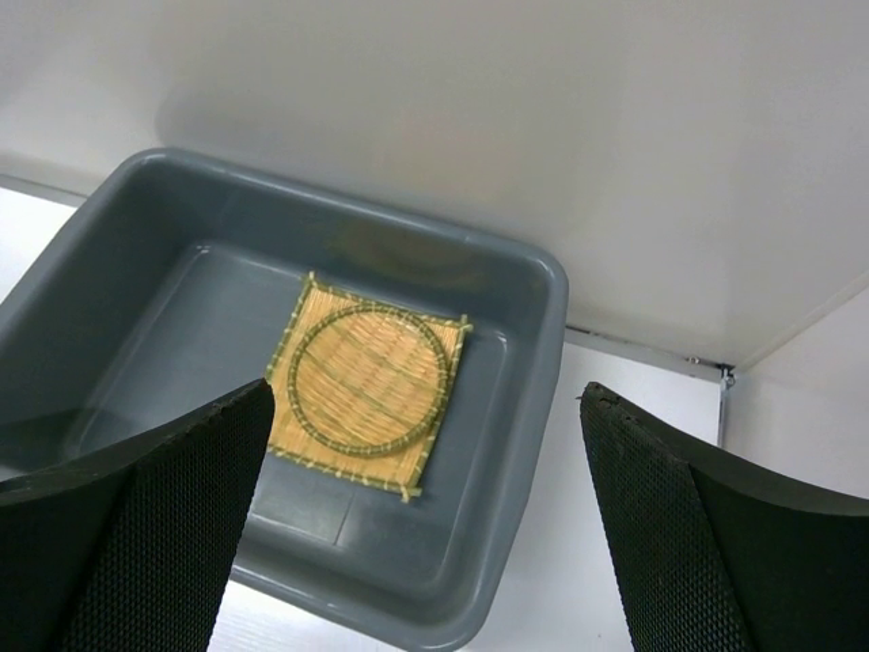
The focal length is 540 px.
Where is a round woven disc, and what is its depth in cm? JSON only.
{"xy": [364, 381], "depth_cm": 59.5}
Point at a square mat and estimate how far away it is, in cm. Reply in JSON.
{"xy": [401, 476], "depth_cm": 55.5}
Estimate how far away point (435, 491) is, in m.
0.565
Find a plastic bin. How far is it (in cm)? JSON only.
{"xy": [530, 408], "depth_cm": 46.3}
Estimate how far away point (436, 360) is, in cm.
60.2
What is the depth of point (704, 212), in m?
0.444
